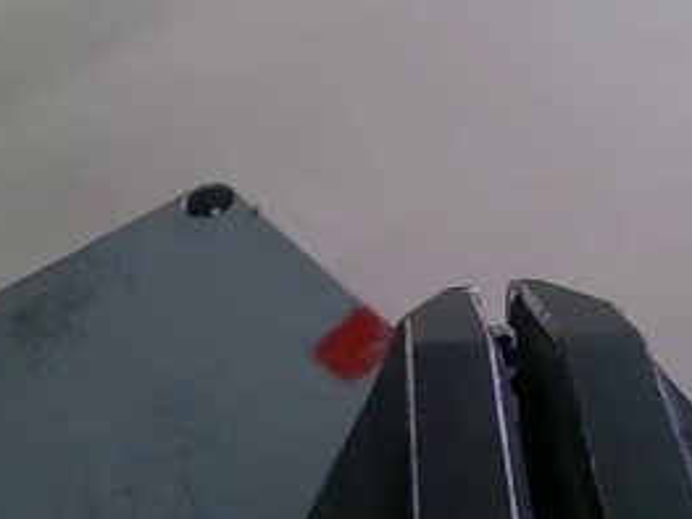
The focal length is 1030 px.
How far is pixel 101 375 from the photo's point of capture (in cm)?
13.4

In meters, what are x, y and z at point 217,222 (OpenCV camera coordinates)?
(-0.019, -0.005, 0.156)

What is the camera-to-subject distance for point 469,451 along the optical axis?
69 mm

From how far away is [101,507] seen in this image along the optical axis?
4.65 inches

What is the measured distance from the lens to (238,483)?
0.12m

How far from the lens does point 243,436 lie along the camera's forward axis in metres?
0.12

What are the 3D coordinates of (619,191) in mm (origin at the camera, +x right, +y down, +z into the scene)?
(62, -15, 230)

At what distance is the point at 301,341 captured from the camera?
135mm

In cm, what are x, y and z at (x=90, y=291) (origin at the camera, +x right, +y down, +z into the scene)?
(-3.6, 0.5, 14.7)

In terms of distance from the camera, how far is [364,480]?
2.73 inches

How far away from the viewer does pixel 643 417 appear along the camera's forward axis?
0.228 ft

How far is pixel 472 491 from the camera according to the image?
0.07 meters

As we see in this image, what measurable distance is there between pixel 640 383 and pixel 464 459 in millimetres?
15
